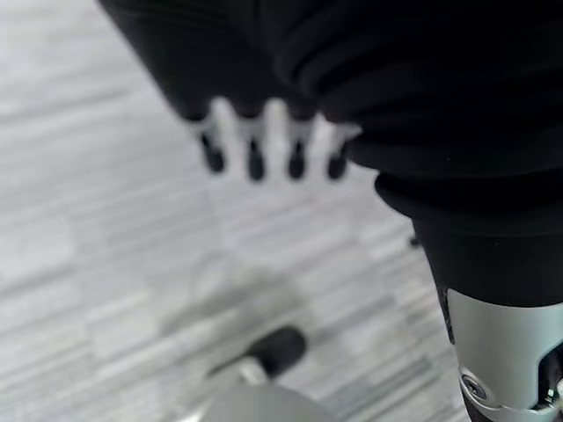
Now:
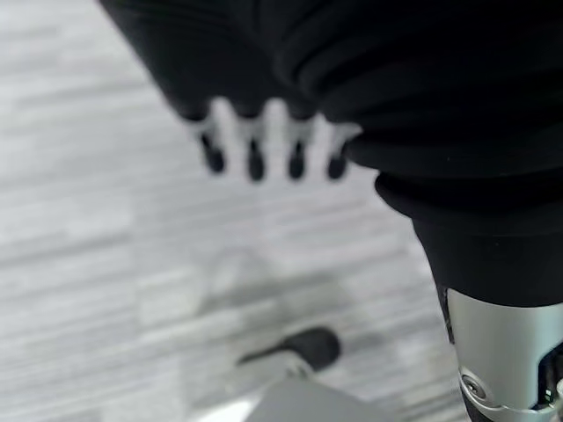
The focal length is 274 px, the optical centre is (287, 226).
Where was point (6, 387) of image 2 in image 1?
out of view
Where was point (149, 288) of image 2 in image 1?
[100, 319]
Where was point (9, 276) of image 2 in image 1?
out of view
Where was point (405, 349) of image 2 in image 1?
[366, 332]
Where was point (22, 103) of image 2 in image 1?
out of view
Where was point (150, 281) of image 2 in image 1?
[101, 311]
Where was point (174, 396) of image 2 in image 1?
out of view
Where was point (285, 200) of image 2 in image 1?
[235, 207]
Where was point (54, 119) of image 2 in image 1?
out of view
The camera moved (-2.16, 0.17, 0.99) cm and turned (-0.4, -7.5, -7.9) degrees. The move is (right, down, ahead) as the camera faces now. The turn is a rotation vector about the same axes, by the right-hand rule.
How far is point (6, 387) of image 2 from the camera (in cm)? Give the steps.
Match in image 1: out of view, so can't triangulate
Depth by eye ≈ 42.1 cm
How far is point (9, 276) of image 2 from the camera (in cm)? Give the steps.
Match in image 1: out of view, so can't triangulate
Depth by eye ≈ 47.3 cm
